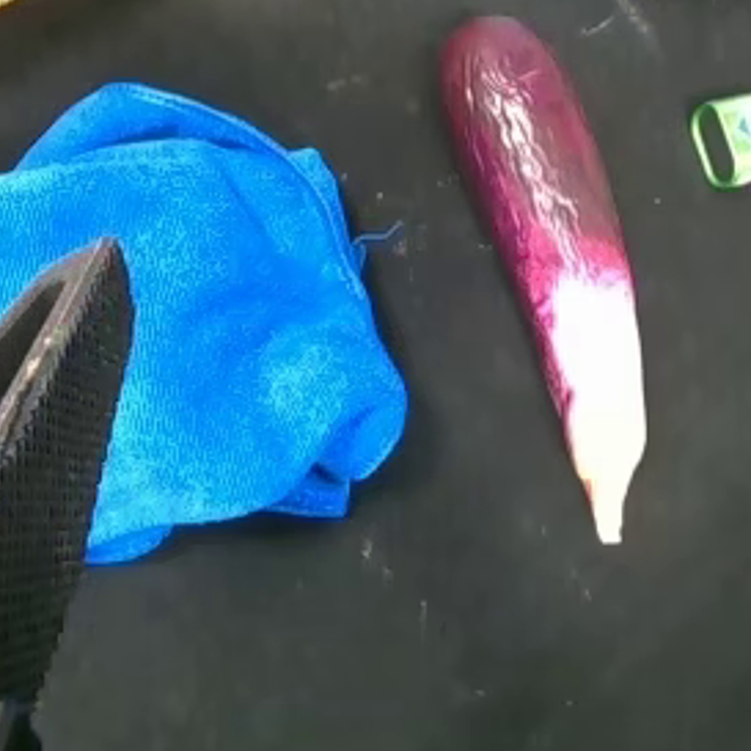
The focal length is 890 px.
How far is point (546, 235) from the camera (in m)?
0.27
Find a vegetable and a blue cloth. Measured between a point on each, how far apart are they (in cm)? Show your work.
Vegetable: pixel (529, 155), depth ≈ 27.7 cm
Blue cloth: pixel (259, 411), depth ≈ 23.3 cm
Gap in the image plane ≈ 10.7 cm
Depth gap = 27.7 - 23.3 = 4.4 cm
Total distance = √(gap in the image plane² + depth gap²) = √(10.7² + 4.4²) = 11.6 cm
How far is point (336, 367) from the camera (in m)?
0.24
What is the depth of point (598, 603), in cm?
28.1
